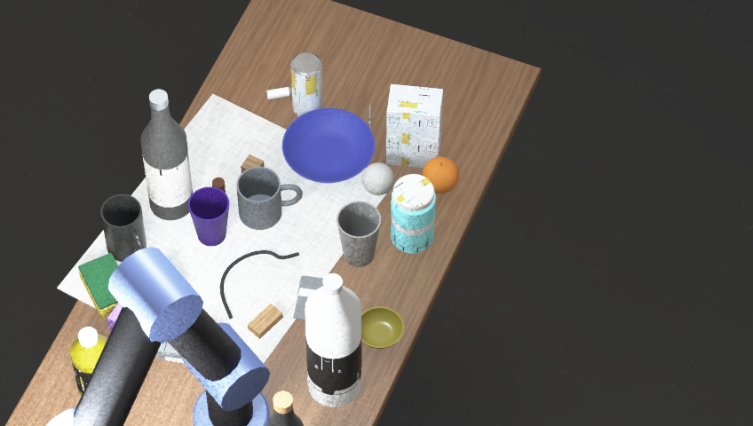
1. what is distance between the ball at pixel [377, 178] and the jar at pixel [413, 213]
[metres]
0.15
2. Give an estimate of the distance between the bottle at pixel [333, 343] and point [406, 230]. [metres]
0.35
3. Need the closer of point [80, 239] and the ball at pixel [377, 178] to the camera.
ball at pixel [377, 178]
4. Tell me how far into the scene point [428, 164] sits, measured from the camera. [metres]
3.79
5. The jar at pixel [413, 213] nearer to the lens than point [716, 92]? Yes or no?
Yes.
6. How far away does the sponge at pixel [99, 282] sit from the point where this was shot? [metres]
3.67
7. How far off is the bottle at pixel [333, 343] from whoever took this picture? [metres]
3.42
